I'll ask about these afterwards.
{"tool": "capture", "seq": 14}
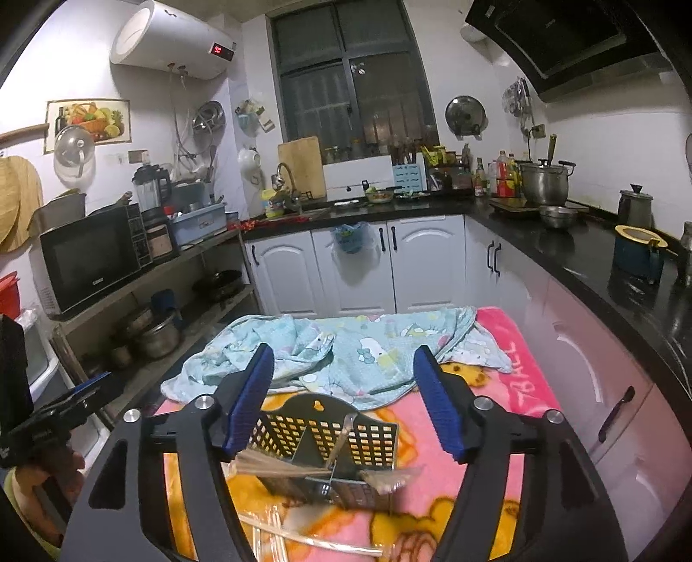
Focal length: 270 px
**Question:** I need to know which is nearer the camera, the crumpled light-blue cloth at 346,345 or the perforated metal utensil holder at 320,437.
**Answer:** perforated metal utensil holder

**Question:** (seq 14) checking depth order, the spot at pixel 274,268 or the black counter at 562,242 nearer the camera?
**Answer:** black counter at 562,242

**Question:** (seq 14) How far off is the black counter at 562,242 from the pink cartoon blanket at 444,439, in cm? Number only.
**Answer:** 70.0

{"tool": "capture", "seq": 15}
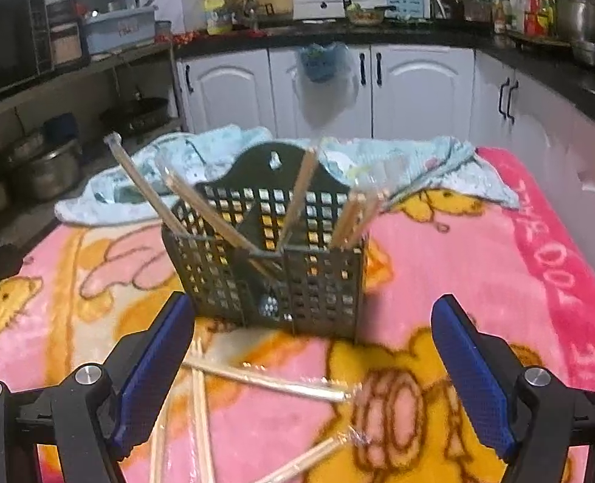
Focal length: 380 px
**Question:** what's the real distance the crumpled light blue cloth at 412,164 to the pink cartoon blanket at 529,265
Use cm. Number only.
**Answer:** 26.3

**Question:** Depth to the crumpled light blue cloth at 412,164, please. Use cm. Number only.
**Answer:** 57.1

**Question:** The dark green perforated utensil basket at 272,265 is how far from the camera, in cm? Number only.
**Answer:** 30.7

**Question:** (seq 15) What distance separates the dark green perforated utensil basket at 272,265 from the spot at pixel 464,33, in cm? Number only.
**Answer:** 140.4

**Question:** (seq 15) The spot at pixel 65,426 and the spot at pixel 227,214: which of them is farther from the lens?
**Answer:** spot at pixel 227,214

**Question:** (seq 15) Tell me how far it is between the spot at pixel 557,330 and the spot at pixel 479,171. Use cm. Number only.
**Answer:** 36.2

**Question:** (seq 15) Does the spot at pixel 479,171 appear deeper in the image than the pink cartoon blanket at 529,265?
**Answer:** yes

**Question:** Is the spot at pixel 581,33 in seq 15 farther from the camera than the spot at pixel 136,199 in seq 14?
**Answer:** no

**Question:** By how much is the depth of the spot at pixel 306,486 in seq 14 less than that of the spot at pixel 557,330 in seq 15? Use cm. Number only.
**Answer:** 6.0

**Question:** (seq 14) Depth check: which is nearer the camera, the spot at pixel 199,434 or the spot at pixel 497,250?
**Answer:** spot at pixel 199,434

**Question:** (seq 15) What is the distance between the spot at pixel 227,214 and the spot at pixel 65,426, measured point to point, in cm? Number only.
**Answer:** 32.1

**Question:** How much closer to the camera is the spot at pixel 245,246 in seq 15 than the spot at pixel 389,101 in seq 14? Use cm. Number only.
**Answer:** 131.1

